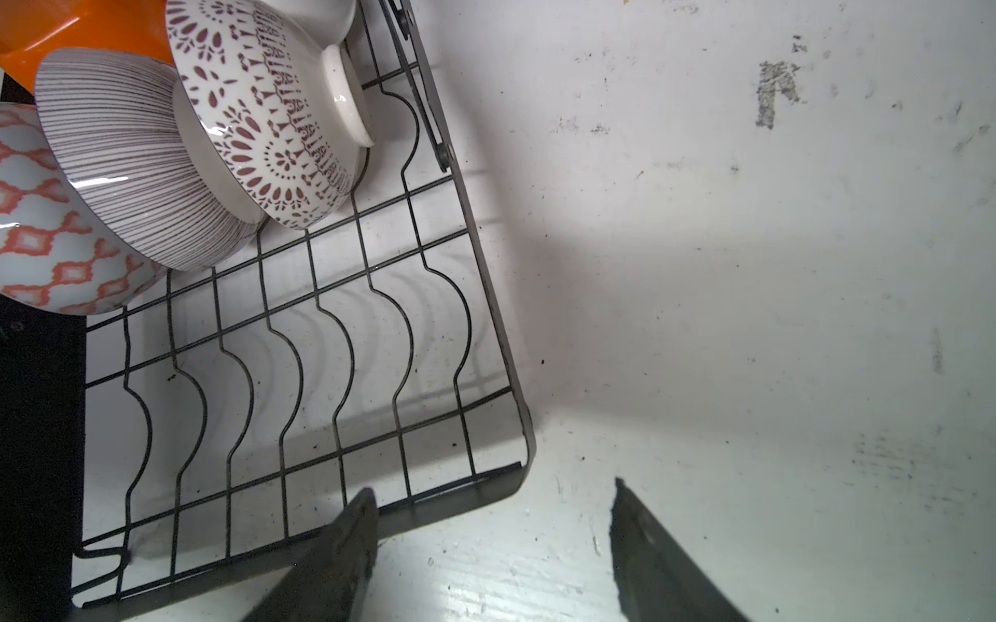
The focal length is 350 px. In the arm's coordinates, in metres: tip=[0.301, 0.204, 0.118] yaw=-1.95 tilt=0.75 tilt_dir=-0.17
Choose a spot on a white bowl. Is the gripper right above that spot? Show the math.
White bowl: at (275, 94)
Going straight down, the gripper lands at: (526, 454)
Error right in the image ≈ -0.099 m
Error up in the image ≈ 0.152 m
Image right, in the arm's axes = (cos(yaw), sin(yaw)) = (cos(-1.95), sin(-1.95)) = (-0.370, -0.929)
Image up, in the arm's axes = (-sin(yaw), cos(yaw)) = (0.929, -0.370)
Move = error right × image right + error up × image up = -0.099 × (-0.370, -0.929) + 0.152 × (0.929, -0.370) = (0.178, 0.036) m
New position = tip + move = (0.301, 0.204) + (0.178, 0.036) = (0.479, 0.240) m
Length of the move = √(0.178² + 0.036²) = 0.182 m
Lined up (within 0.02 m)? 0.182 ≥ 0.02, so no
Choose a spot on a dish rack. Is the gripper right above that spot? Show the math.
Dish rack: at (295, 377)
Going straight down, the gripper lands at: (526, 454)
Error right in the image ≈ -0.144 m
Error up in the image ≈ 0.042 m
Image right, in the arm's axes = (cos(yaw), sin(yaw)) = (cos(-1.95), sin(-1.95)) = (-0.370, -0.929)
Image up, in the arm's axes = (-sin(yaw), cos(yaw)) = (0.929, -0.370)
Move = error right × image right + error up × image up = -0.144 × (-0.370, -0.929) + 0.042 × (0.929, -0.370) = (0.092, 0.118) m
New position = tip + move = (0.301, 0.204) + (0.092, 0.118) = (0.393, 0.322) m
Length of the move = √(0.092² + 0.118²) = 0.150 m
Lined up (within 0.02 m)? 0.150 ≥ 0.02, so no
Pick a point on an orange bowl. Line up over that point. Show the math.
Orange bowl: at (136, 35)
Going straight down, the gripper lands at: (526, 454)
Error right in the image ≈ -0.221 m
Error up in the image ≈ 0.227 m
Image right, in the arm's axes = (cos(yaw), sin(yaw)) = (cos(-1.95), sin(-1.95)) = (-0.370, -0.929)
Image up, in the arm's axes = (-sin(yaw), cos(yaw)) = (0.929, -0.370)
Move = error right × image right + error up × image up = -0.221 × (-0.370, -0.929) + 0.227 × (0.929, -0.370) = (0.293, 0.121) m
New position = tip + move = (0.301, 0.204) + (0.293, 0.121) = (0.594, 0.325) m
Length of the move = √(0.293² + 0.121²) = 0.317 m
Lined up before the move (within 0.02 m)? 0.317 ≥ 0.02, so no
